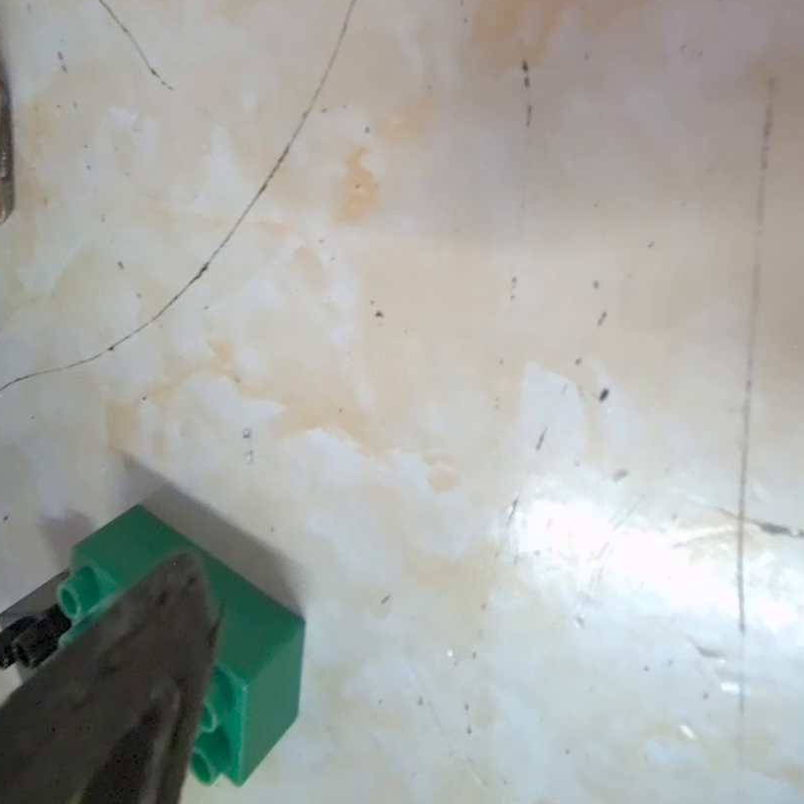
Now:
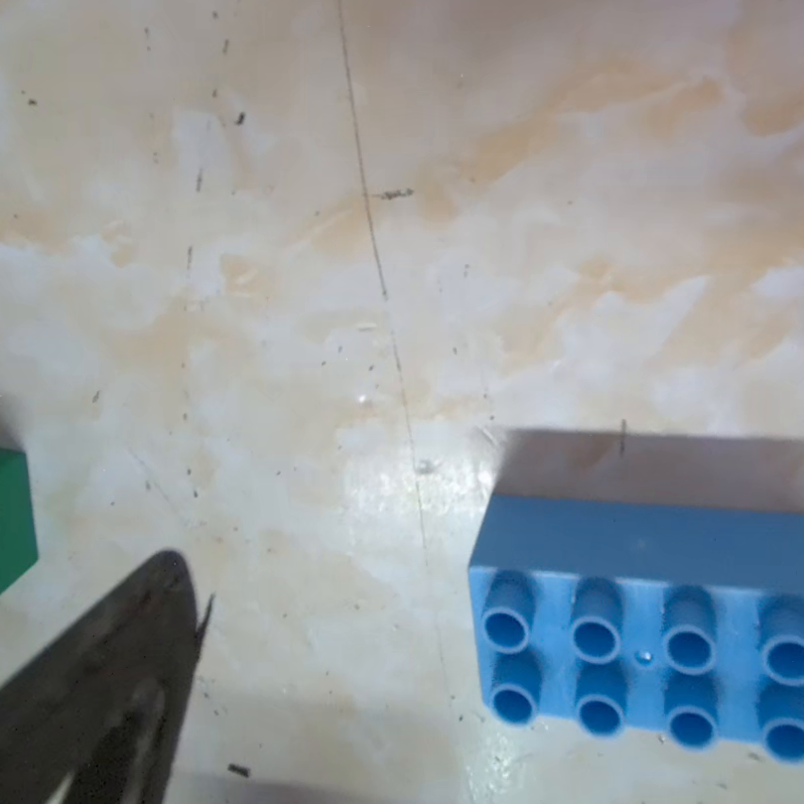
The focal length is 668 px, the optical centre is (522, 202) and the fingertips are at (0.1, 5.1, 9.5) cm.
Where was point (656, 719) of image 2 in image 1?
out of view
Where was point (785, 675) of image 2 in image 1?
out of view
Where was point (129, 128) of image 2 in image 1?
[474, 366]
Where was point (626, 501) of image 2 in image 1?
out of view
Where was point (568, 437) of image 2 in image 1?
out of view
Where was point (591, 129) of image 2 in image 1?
out of view
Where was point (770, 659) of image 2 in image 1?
out of view
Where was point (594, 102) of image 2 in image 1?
out of view
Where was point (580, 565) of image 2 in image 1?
out of view
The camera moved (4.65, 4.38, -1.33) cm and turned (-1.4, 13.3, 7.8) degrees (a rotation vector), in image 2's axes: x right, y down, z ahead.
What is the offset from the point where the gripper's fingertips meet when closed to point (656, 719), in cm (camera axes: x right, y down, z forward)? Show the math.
Match in image 1: out of view, so can't triangulate
Estimated depth ≈ 12.1 cm
Right of the camera ≈ 2.4 cm
Down from the camera ≈ 8.8 cm
From the fingertips = (right, down, depth) − fingertips = (2.4, 8.8, 12.1) − (0.1, 5.1, 9.5) = (2.3, 3.7, 2.6) cm
Would closing now pinch that exact spot? no
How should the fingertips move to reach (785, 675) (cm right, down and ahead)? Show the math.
Match in image 1: out of view, so can't triangulate
Estimated depth ≈ 11.1 cm
Right of the camera ≈ 4.4 cm
Down from the camera ≈ 7.4 cm
From the fingertips = (right, down, depth) − fingertips = (4.4, 7.4, 11.1) − (0.1, 5.1, 9.5) = (4.3, 2.3, 1.6) cm
Would closing now pinch that exact spot? no
